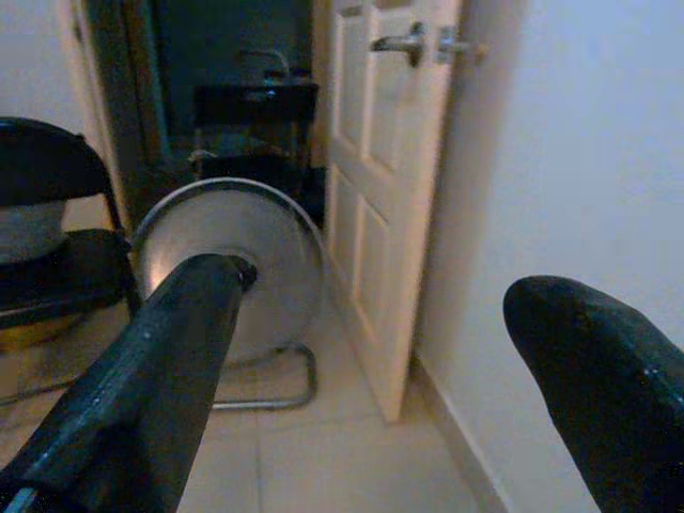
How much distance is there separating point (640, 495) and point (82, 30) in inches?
56.86

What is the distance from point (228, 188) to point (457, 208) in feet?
1.667

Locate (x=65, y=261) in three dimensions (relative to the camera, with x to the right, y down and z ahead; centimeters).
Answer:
(-58.6, 2.2, 91.8)

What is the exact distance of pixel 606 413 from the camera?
72mm

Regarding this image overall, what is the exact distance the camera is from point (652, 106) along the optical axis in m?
0.456

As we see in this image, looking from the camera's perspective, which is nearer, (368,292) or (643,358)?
(643,358)

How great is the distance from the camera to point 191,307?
7.7cm

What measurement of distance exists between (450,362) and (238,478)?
0.500 m

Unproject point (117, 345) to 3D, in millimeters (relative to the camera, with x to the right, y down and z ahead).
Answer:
(-34, 14, 65)

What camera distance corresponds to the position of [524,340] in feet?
0.319

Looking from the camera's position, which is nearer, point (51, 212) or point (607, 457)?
point (607, 457)

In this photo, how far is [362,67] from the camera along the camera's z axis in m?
1.008

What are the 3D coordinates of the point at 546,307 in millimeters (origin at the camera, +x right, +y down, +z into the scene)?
(41, 11, 87)

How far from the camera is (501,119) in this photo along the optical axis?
27.90 inches

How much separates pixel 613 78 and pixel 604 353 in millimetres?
549

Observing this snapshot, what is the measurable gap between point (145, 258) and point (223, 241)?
0.554ft

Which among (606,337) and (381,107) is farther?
(381,107)

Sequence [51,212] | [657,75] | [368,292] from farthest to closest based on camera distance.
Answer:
[368,292], [51,212], [657,75]

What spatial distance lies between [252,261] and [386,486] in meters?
0.546

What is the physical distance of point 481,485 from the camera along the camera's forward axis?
2.752ft

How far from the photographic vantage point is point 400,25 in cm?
78.5

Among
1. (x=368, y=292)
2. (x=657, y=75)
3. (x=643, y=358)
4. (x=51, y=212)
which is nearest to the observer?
(x=643, y=358)

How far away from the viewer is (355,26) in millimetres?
1052
